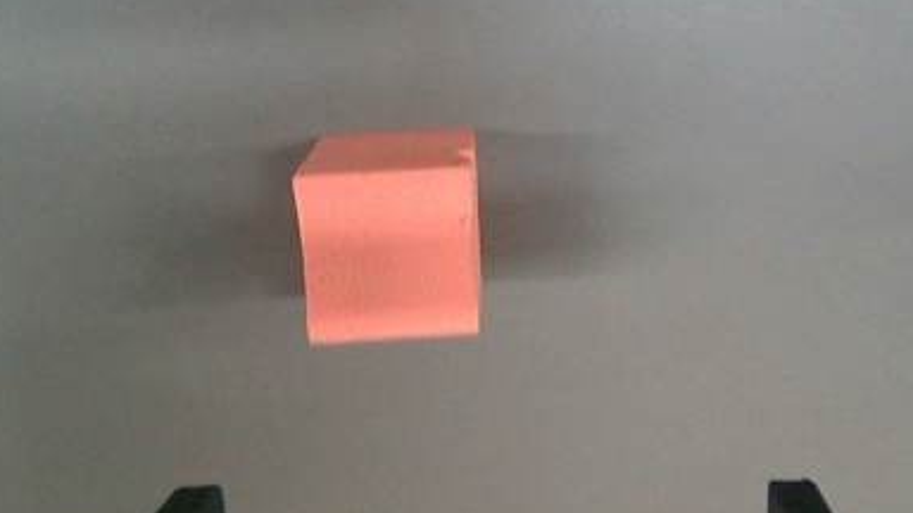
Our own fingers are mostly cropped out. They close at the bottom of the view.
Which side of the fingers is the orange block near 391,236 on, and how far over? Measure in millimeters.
left by 44 millimeters
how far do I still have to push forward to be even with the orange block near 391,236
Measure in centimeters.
14 centimeters
